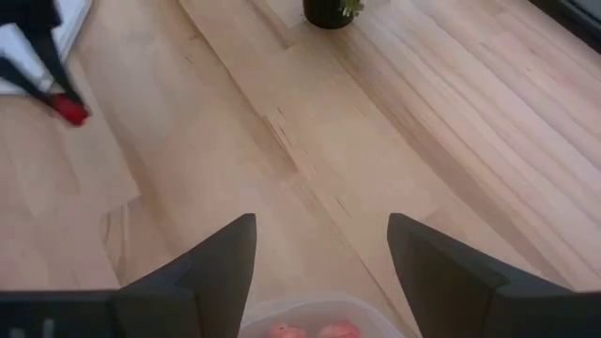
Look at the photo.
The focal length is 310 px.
The z-distance from the camera to the point at (242, 264) is 3.3 inches.
The distance from the point at (87, 125) to the point at (192, 198) is 5.7 inches.
From where the picture was taken, the point at (103, 93) is about 13.2 inches away.
Relative to the camera, the point at (121, 208) sits at a depth of 11.2 inches.
In the comparison between the point at (192, 198) and the point at (406, 90), the closer to the camera is the point at (192, 198).
Looking through the camera, the point at (87, 125) is about 12.6 inches away.
From the lens, the point at (246, 141) is about 12.3 inches away.
